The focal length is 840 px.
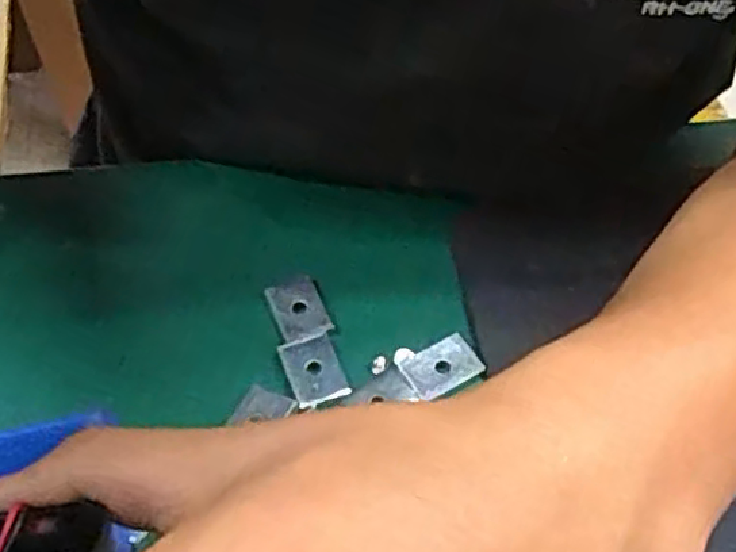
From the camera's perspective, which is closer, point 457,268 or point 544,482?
point 544,482

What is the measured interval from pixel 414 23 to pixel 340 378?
0.134m

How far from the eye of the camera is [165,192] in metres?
0.376

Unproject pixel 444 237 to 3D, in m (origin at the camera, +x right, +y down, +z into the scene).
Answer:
(0.032, -0.016, 0.350)

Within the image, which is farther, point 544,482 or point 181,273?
point 181,273

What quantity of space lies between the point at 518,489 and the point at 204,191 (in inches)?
10.03

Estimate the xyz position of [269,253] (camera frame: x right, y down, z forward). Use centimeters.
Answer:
(-4.1, -0.9, 35.3)

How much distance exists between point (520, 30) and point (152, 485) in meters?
0.165

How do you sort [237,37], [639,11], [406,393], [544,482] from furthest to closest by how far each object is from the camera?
[406,393], [237,37], [639,11], [544,482]

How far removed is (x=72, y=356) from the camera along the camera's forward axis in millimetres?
331

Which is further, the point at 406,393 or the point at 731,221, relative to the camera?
the point at 406,393

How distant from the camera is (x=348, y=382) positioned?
12.48 inches

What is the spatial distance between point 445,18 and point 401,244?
0.399 feet

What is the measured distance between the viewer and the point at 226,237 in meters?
0.360

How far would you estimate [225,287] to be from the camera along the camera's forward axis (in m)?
0.346

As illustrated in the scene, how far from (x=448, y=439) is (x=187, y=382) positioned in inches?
7.33

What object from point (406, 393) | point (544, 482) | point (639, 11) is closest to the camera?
point (544, 482)

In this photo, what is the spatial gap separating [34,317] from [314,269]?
4.45 inches

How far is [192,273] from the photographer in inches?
13.86

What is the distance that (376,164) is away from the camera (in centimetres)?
35.6

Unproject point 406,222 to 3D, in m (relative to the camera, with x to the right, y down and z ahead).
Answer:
(0.016, -0.023, 0.355)

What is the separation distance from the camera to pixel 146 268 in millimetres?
354

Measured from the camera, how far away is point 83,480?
0.559 ft
